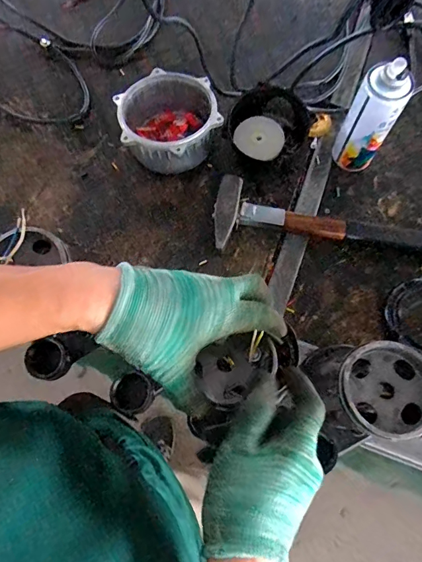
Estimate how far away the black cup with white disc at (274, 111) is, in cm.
67.5
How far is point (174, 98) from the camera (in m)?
0.630
